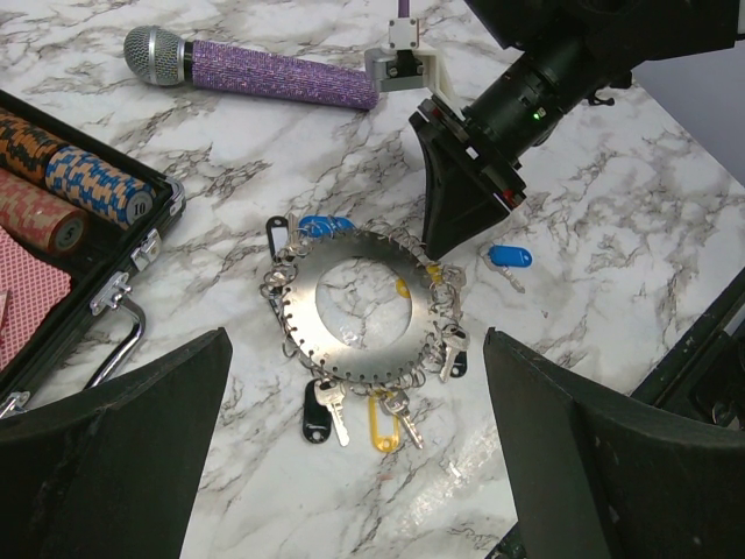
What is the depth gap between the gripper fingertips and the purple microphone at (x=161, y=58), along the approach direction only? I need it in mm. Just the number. 334
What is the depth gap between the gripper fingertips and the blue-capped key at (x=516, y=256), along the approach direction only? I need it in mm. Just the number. 233
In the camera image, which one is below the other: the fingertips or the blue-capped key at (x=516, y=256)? the fingertips
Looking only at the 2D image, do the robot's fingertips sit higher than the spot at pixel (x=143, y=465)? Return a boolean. true
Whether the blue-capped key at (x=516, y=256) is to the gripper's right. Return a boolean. true
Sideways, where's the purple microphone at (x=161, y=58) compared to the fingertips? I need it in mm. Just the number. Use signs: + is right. -186
